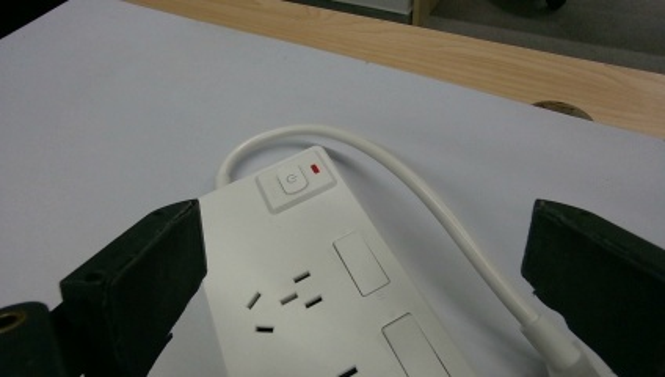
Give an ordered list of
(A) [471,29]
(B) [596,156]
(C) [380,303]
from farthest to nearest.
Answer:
(A) [471,29], (B) [596,156], (C) [380,303]

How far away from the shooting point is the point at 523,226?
0.183 meters

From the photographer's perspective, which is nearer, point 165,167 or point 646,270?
point 646,270

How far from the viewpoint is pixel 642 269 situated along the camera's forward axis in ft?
0.205

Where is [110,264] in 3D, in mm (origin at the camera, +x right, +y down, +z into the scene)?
(-41, 14, 62)

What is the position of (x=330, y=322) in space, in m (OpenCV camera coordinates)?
(-0.001, 0.056, 0.140)

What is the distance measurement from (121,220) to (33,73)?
24.0 centimetres

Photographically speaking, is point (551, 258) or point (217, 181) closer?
point (551, 258)

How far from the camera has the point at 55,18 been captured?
39.8 cm

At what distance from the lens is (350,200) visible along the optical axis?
174 mm

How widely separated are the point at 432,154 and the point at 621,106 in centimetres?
16.0

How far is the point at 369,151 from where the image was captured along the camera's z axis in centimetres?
18.5

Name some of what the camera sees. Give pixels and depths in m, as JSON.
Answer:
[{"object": "white plastic power strip", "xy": [330, 267], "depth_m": 0.154}, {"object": "square push button", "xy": [294, 184], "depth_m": 0.181}]

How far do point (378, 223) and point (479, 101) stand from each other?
121 mm

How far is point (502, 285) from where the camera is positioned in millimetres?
134

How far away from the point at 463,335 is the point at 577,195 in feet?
0.347

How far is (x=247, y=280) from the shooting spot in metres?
0.156

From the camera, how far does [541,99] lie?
0.866 feet
